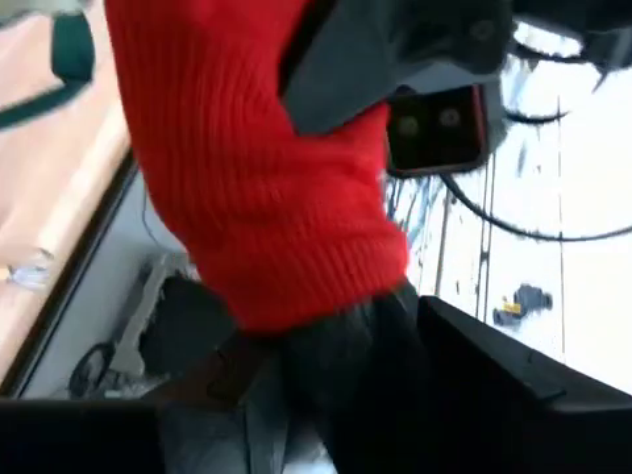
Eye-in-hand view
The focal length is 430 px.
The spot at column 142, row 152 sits 88 millimetres from the camera.
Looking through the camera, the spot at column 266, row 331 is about 84 millimetres away.
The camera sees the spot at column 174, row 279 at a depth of 2533 millimetres.
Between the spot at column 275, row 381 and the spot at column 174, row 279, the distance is 2606 millimetres.
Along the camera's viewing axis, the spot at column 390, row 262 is 90 millimetres out.
